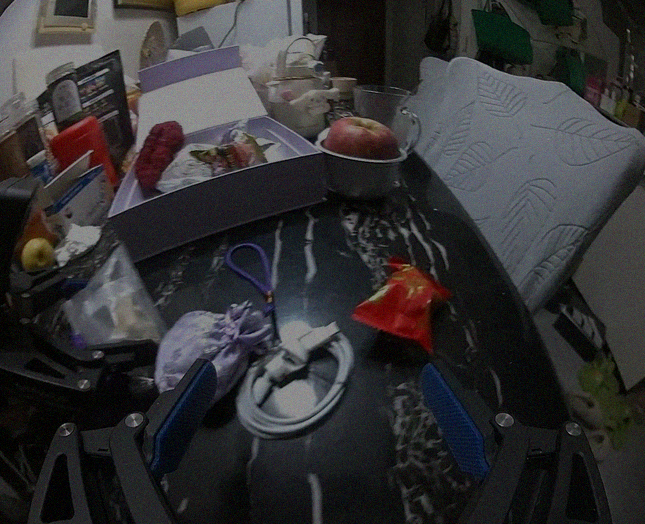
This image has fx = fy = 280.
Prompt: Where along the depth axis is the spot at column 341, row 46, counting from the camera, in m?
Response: 2.852

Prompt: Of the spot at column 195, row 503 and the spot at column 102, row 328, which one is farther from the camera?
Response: spot at column 102, row 328

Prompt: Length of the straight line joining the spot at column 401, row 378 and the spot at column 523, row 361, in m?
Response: 0.099

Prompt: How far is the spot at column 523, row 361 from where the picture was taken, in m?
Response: 0.152

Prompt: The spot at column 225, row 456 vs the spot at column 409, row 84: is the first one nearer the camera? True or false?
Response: true

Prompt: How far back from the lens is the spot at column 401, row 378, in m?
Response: 0.153

